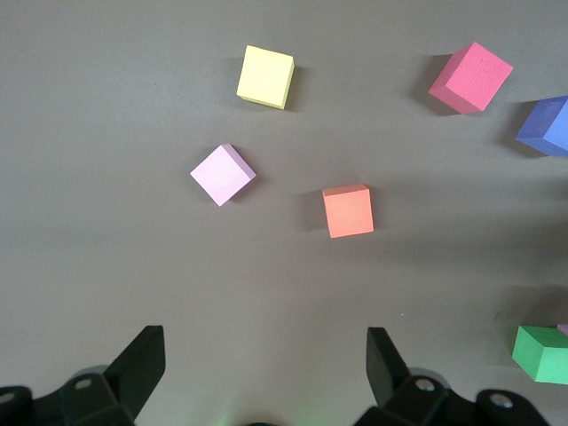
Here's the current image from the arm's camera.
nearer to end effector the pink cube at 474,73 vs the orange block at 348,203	The orange block.
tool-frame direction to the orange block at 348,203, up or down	Up.
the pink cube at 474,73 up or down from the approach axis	Up.
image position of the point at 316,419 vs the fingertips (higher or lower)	Lower.
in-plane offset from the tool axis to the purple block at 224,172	Left: 0.076 m, up: 0.095 m.
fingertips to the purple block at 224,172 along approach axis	0.317 m.
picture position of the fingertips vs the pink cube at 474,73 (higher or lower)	Lower.
